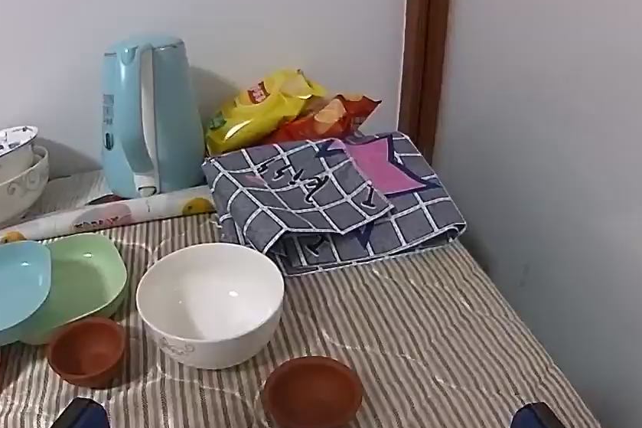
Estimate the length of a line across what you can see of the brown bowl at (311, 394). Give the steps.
Physical size: about 7.3 cm
Opposite edges: (262, 395), (363, 395)
Size in pixels = 363 - 262 = 101 px
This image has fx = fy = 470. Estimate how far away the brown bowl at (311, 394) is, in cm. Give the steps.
Depth = focal length * physical size / size in pixels = 470 * 7.3 / 101 = 34.0 cm
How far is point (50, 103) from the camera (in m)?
0.611
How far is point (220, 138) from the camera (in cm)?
61.9
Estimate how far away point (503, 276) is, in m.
0.652
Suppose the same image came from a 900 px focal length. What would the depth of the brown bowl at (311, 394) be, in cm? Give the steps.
Depth = focal length * physical size / size in pixels = 900 * 7.3 / 101 = 65.0 cm
